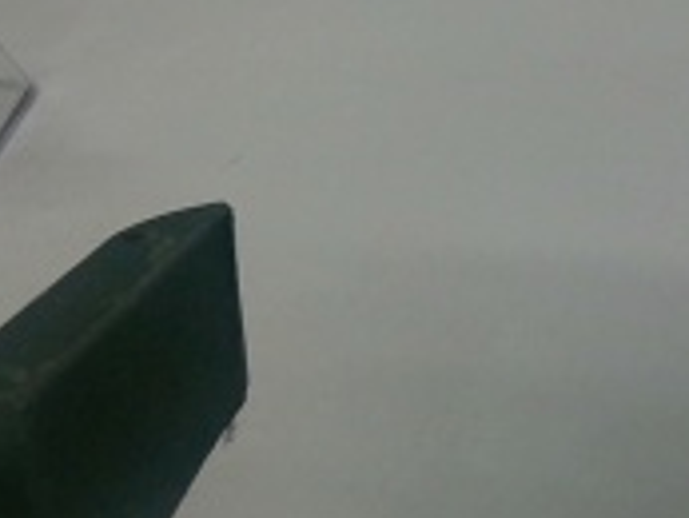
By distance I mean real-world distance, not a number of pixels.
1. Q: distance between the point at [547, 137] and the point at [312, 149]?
About 5.8 cm.
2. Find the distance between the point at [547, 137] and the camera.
About 19.4 cm.
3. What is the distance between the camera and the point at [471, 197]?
About 19.2 cm.
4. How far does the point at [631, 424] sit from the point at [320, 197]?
About 9.0 cm.
